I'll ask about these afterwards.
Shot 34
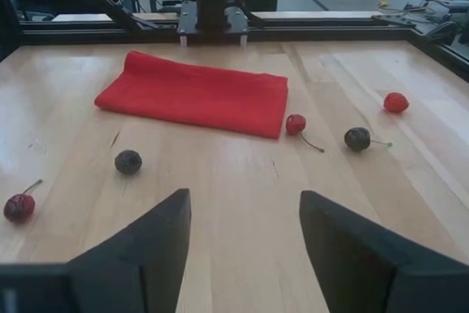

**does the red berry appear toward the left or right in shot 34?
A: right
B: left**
B: left

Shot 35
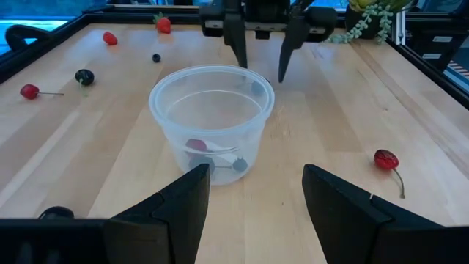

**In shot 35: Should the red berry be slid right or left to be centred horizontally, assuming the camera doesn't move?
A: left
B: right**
A: left

